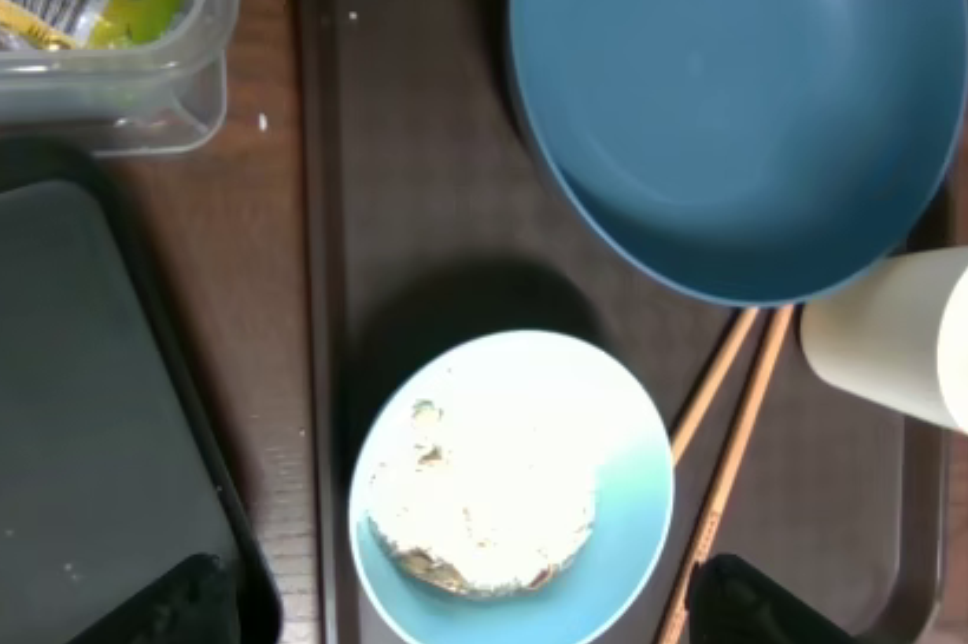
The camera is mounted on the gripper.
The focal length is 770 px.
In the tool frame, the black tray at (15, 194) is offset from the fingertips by 0.146 metres to the left, 0.000 metres up and 0.174 metres forward.
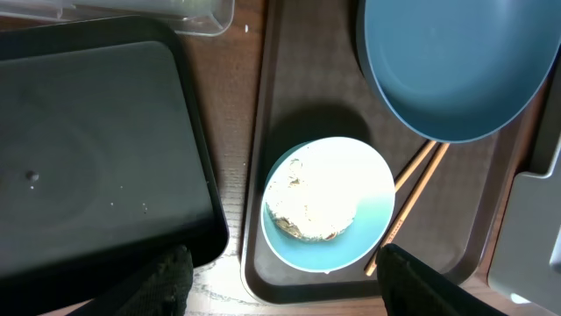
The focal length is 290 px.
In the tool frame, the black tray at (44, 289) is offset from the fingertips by 0.194 metres to the left, 0.125 metres down and 0.088 metres forward.
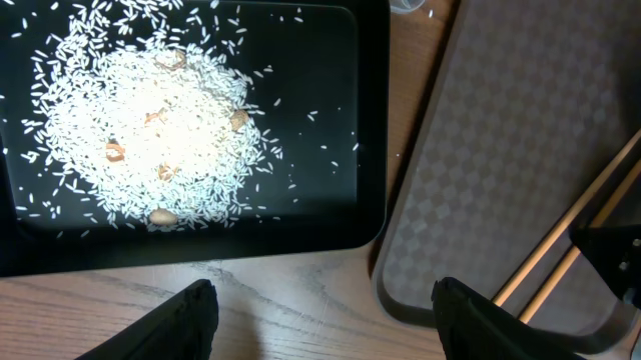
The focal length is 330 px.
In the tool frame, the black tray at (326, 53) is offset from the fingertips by 0.003 metres to the right, 0.051 metres up and 0.191 metres forward.
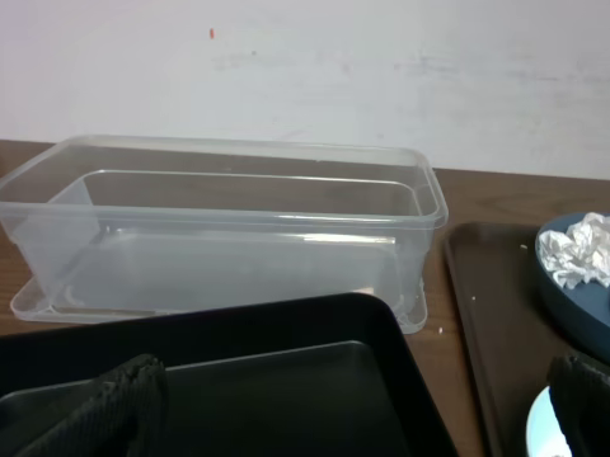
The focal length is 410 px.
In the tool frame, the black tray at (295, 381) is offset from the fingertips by 0.041 metres to the left, 0.145 metres down and 0.136 metres forward.
